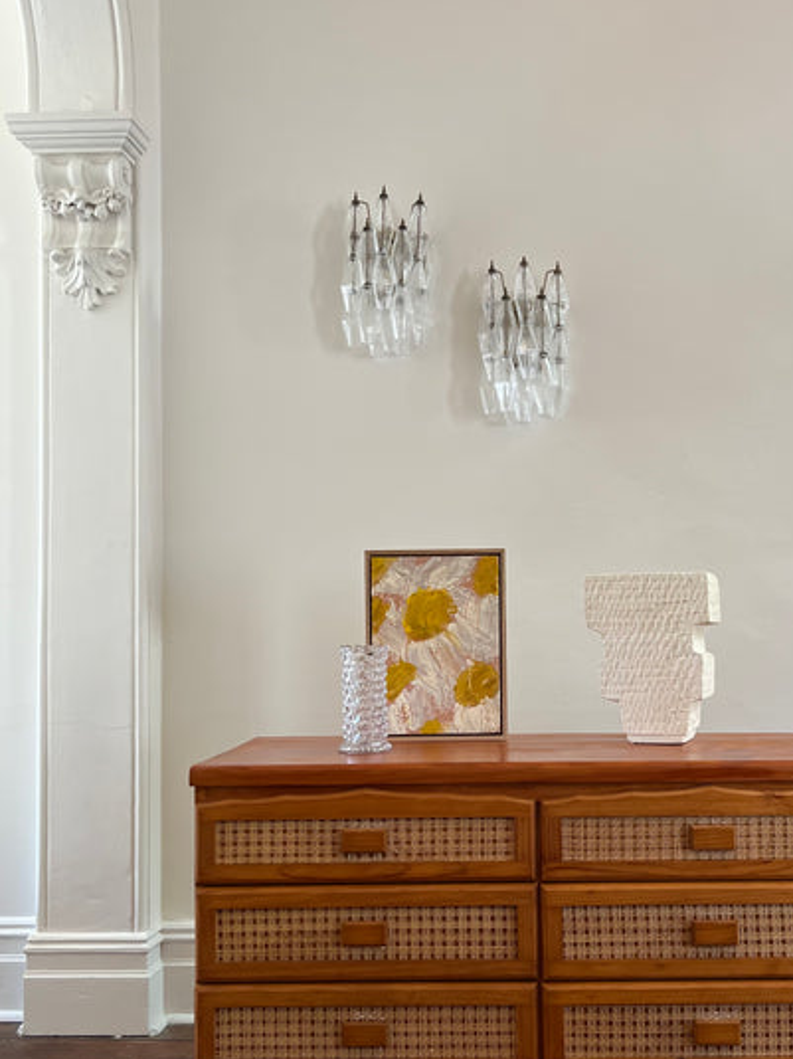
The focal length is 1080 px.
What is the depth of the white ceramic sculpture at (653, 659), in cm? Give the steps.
Opposite edges: (652, 574), (652, 745)
True span ≈ 35.6 cm
Span in pixels = 745 − 574 = 171 px
Distance from the camera = focal length × true span / span in pixels = 1080 × 35.6 / 171 = 224.8 cm
